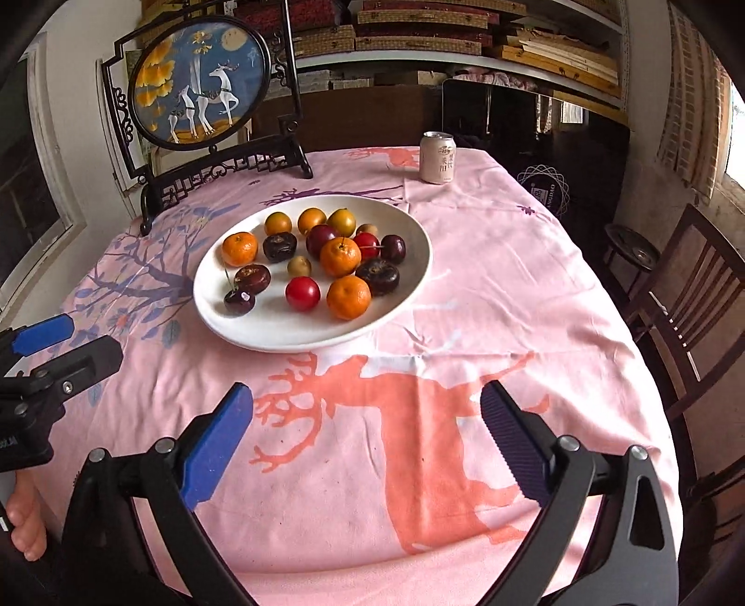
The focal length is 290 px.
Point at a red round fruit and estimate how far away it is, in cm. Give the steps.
Position in the image: (301, 293)
Endpoints: (285, 293), (320, 293)
Size in the image = 320 − 285 = 35 px
Actual size ≈ 3.2 cm
Depth = focal length × actual size ÷ size in the image = 290 × 3.2 ÷ 35 = 26.5 cm
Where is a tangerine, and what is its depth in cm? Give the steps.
Position in the image: (348, 297)
Endpoints: (329, 307), (368, 287)
Size in the image = √((368 − 329)² + (307 − 287)²) = 44 px
Actual size ≈ 3.8 cm
Depth = focal length × actual size ÷ size in the image = 290 × 3.8 ÷ 44 = 25.0 cm
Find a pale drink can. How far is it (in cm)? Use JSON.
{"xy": [438, 146], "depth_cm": 42.6}
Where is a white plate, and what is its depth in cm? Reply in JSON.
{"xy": [273, 327], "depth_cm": 25.3}
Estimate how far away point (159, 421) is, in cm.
18.9
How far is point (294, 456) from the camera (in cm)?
17.8
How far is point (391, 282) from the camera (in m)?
0.262
